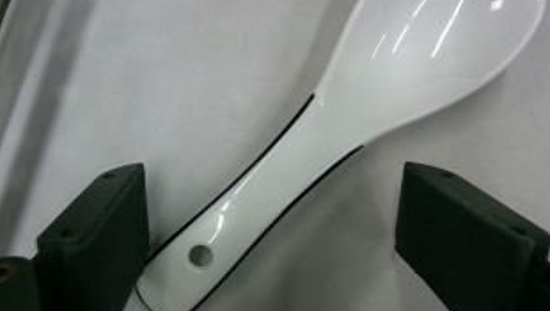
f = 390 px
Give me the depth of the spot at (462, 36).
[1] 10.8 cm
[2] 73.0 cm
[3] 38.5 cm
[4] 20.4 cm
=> 1
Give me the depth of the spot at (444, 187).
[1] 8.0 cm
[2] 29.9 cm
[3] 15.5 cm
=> 1
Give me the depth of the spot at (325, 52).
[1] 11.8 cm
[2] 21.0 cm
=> 1
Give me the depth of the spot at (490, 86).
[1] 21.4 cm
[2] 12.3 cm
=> 2
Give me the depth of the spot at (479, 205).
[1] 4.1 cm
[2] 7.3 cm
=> 2
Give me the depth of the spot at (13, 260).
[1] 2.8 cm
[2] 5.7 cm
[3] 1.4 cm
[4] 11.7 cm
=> 2
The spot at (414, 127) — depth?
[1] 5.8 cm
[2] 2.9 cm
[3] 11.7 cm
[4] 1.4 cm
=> 3
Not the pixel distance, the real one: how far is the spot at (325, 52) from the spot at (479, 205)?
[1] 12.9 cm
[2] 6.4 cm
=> 2
